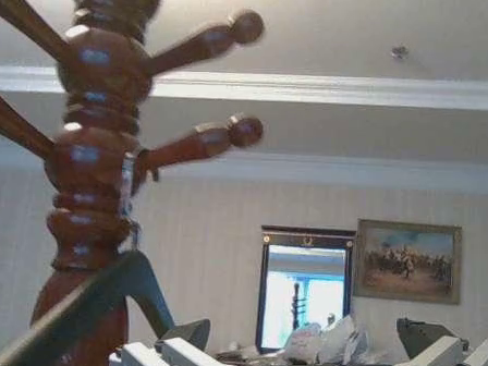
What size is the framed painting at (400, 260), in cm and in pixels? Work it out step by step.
Actual size ≈ 81.6 cm
Opposite edges: (356, 257), (460, 265)
Apparent size = √((460 - 356)² + (265 - 257)²) = 104 px
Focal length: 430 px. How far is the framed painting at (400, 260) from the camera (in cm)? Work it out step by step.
Distance = focal length × actual size / apparent size = 430 × 81.6 / 104 = 337.4 cm
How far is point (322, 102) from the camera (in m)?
2.639
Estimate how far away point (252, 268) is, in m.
3.457
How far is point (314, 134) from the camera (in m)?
3.124
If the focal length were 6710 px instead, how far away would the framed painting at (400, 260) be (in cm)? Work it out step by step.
Distance = focal length × actual size / apparent size = 6710 × 81.6 / 104 = 5264.8 cm
